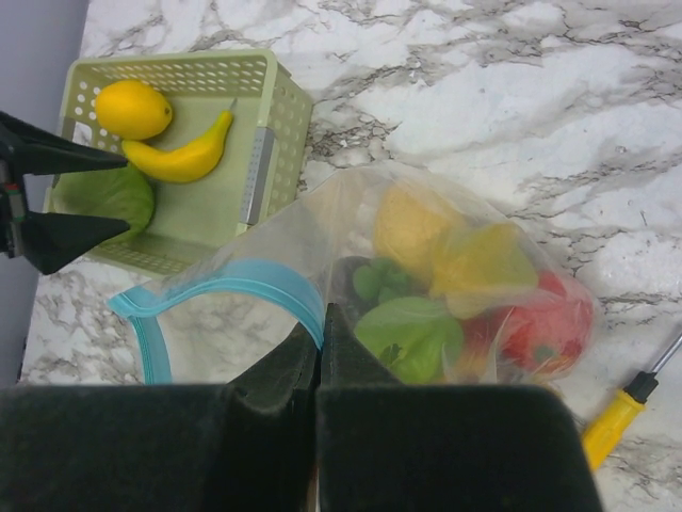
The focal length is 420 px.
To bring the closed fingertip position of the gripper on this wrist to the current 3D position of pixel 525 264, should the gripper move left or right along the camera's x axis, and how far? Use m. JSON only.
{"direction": "right", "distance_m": 0.128}

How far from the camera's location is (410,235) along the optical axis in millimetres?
317

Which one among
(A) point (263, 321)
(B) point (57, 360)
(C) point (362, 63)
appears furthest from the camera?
(B) point (57, 360)

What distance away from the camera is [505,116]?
13.23 inches

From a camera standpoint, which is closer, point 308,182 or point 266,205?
point 266,205

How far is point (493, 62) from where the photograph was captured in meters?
0.343

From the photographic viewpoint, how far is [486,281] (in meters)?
0.276

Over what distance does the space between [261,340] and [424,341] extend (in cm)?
21.6

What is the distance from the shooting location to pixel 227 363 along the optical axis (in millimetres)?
446

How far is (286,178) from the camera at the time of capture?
398mm

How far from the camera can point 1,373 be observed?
2.095 feet

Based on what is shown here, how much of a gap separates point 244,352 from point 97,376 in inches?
9.65

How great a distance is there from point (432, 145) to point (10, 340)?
0.691 metres

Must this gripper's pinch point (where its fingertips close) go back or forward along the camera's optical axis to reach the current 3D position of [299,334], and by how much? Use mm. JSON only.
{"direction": "back", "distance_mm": 37}

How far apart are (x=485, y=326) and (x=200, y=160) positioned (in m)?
0.332

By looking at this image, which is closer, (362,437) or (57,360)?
(362,437)

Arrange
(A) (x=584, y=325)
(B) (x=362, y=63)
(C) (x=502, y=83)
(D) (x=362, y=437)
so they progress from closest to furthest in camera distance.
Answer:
(D) (x=362, y=437), (A) (x=584, y=325), (C) (x=502, y=83), (B) (x=362, y=63)

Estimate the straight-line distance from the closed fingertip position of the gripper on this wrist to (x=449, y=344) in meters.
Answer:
0.142

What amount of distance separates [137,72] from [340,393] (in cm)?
51.6

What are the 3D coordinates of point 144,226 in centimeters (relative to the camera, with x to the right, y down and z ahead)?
(-23.3, -3.7, 48.6)

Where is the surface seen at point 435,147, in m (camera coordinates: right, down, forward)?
(0.079, -0.095, 0.360)

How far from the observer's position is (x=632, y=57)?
0.300m

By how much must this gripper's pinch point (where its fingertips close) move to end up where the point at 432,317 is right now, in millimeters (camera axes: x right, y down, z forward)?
(63, 19, 122)

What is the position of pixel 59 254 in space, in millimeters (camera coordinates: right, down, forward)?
(-241, -3, 350)

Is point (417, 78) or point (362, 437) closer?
point (362, 437)

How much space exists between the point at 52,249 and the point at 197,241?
147mm

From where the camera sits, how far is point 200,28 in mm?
494
